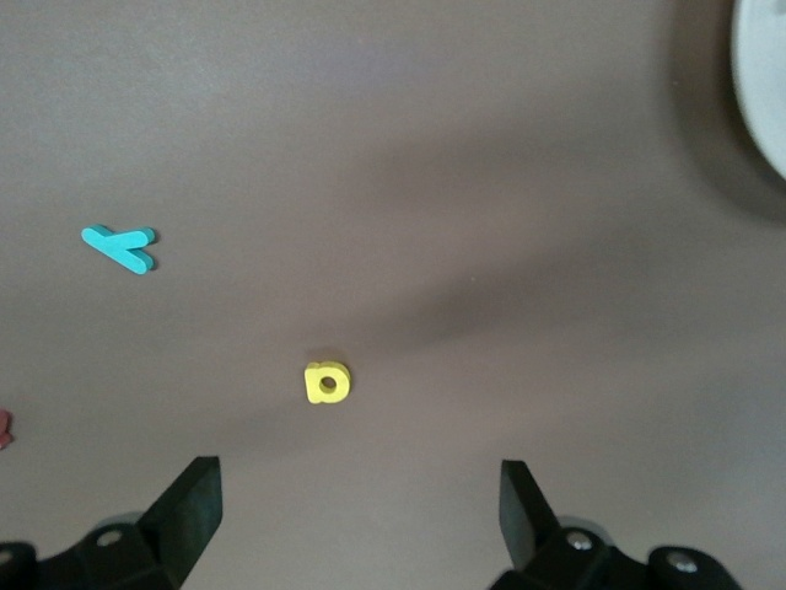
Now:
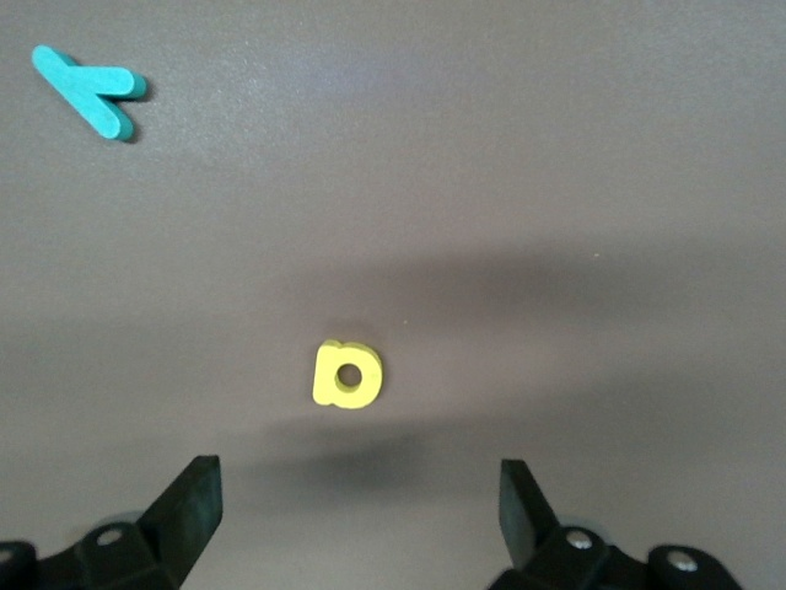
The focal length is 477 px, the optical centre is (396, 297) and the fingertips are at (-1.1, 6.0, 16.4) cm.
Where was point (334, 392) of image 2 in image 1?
[320, 394]
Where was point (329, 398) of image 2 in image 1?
[319, 399]
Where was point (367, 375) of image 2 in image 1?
[339, 381]
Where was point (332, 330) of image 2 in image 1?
[312, 355]
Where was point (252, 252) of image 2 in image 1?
[248, 318]
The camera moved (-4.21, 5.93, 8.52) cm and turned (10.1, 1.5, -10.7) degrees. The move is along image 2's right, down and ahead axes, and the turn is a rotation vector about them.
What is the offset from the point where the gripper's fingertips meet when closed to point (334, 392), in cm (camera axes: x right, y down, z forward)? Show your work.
Same point in image 1: (320, 394)
Lens distortion: small
Corrected for the turn = (320, 394) rotated by (-10.1, -1.5, 10.7) degrees = (277, 468)
Shift in y = 468 - 392 = 76 px
Pixels from centre = 468 - 297 = 171 px
Depth = (focal length * move down - pixels from centre * move ahead) / shift = (477 * 5.93 - 171 * 8.52) / 76 = (2828.61 - 1456.92) / 76 = 1371.69 / 76 = 18.0 cm
Right of the camera = (x - centre x) * depth / focal length = (334 - 396) * 18.0 / 477 = -2.3 cm
Down from the camera = (y - centre y) * depth / focal length = (392 - 297) * 18.0 / 477 = 3.6 cm
Offset = (right, down, depth) - fingertips = (-2.3, 3.6, 18.0) - (-1.1, 6.0, 16.4) = (-1.2, -2.4, 1.6) cm
Between the fingers? no
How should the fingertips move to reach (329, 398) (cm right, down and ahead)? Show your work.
Same point in image 1: (319, 399)
Lens distortion: small
Corrected for the turn = (319, 399) rotated by (-10.1, -1.5, 10.7) degrees = (275, 473)
Shift in y = 473 - 398 = 75 px
Pixels from centre = 473 - 297 = 176 px
Depth = (focal length * move down - pixels from centre * move ahead) / shift = (477 * 5.93 - 176 * 8.52) / 75 = (2828.61 - 1499.52) / 75 = 1329.09 / 75 = 17.7 cm
Right of the camera = (x - centre x) * depth / focal length = (329 - 396) * 17.7 / 477 = -2.5 cm
Down from the camera = (y - centre y) * depth / focal length = (398 - 297) * 17.7 / 477 = 3.7 cm
Offset = (right, down, depth) - fingertips = (-2.5, 3.7, 17.7) - (-1.1, 6.0, 16.4) = (-1.4, -2.3, 1.3) cm
Between the fingers? no
